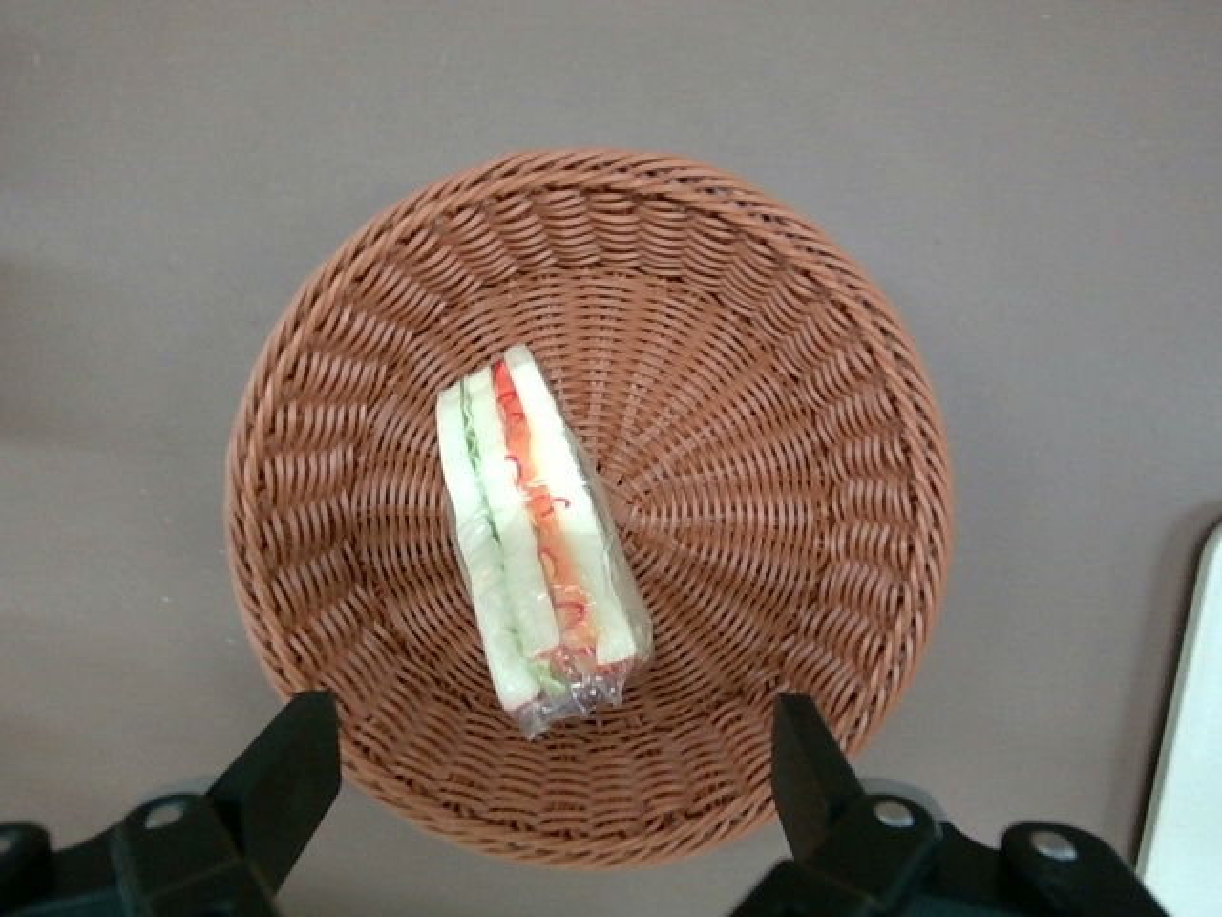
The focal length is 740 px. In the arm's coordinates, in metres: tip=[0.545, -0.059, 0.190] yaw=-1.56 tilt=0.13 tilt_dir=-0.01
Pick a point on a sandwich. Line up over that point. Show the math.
Sandwich: at (537, 545)
Spot straight below the gripper: (576, 625)
Offset right in the image ≈ -0.014 m
Offset up in the image ≈ 0.023 m
Image right, in the arm's axes = (cos(yaw), sin(yaw)) = (cos(-1.56), sin(-1.56)) = (0.011, -1.000)
Image up, in the arm's axes = (-sin(yaw), cos(yaw)) = (1.000, 0.011)
Move = offset right × image right + offset up × image up = -0.014 × (0.011, -1.000) + 0.023 × (1.000, 0.011) = (0.023, 0.014) m
Goal = tip + move = (0.545, -0.059) + (0.023, 0.014) = (0.568, -0.045) m
Distance to move = √(0.023² + 0.014²) = 0.027 m
Lined up before the move (within 0.02 m)? 0.027 ≥ 0.02, so no
